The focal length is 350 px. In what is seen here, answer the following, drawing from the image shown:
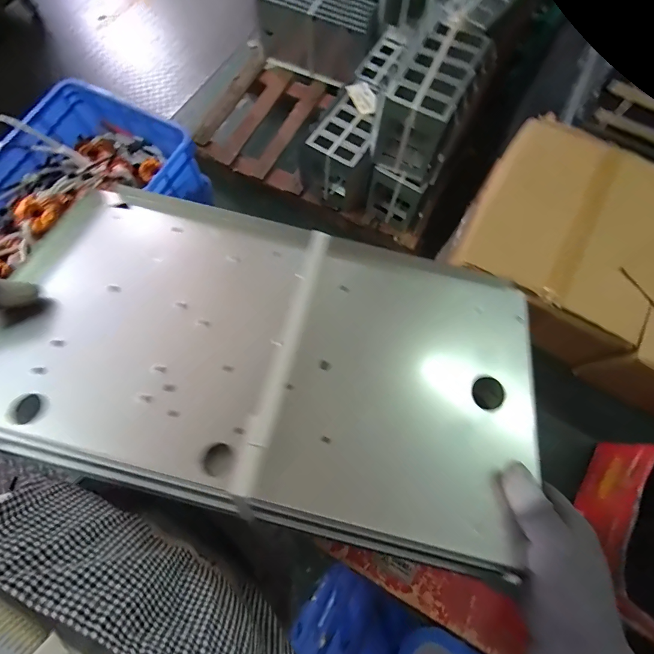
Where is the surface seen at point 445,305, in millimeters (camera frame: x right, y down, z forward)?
(132, -24, 393)

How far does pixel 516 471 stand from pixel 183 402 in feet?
0.89

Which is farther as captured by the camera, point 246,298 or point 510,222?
point 510,222

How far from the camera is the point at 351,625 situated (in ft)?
2.31

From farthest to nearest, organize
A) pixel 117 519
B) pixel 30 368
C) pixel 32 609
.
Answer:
pixel 30 368
pixel 117 519
pixel 32 609

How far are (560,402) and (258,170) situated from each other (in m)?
1.42

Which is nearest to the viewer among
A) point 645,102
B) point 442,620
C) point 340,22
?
point 442,620

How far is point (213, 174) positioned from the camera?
153.9cm

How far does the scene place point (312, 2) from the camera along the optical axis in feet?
5.05

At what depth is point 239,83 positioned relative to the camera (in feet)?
5.65

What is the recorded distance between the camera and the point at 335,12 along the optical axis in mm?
1601

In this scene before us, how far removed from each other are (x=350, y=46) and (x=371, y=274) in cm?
187.8

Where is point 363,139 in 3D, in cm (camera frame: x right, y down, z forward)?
(13.4, -68.0, 127.4)

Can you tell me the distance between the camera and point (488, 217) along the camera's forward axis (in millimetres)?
532

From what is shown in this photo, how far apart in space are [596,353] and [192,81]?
218.1cm

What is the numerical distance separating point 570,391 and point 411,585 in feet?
1.29

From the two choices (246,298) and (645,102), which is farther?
(645,102)

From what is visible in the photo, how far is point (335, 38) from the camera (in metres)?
1.70

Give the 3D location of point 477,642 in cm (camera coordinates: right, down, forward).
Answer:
(20.5, 43.1, 48.0)

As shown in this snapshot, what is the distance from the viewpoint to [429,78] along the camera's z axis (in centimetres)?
102.8

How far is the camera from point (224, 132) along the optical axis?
1.67 m

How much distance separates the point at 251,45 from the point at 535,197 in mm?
2003

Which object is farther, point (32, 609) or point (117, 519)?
point (117, 519)
